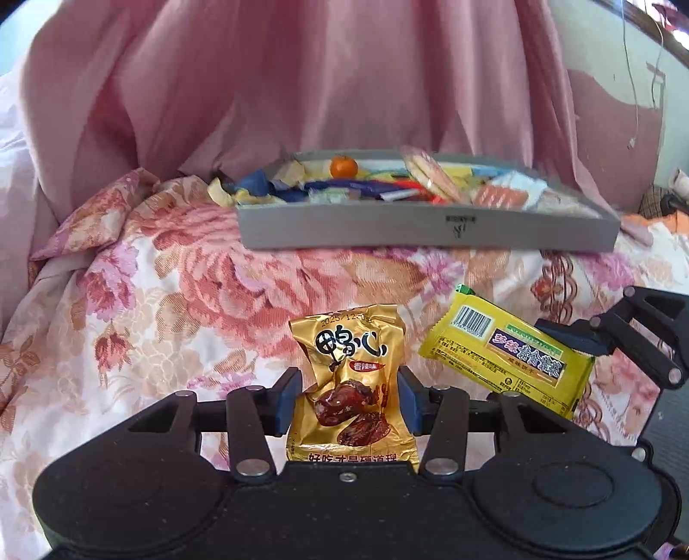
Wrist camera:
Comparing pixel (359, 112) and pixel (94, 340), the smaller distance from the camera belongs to pixel (94, 340).
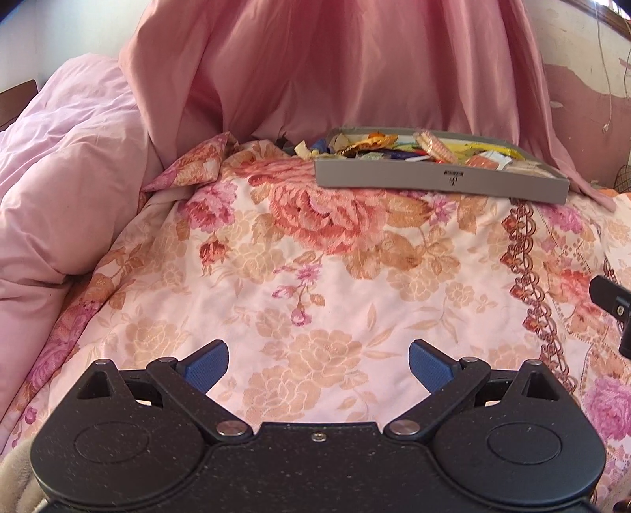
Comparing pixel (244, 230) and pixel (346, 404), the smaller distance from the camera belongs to pixel (346, 404).
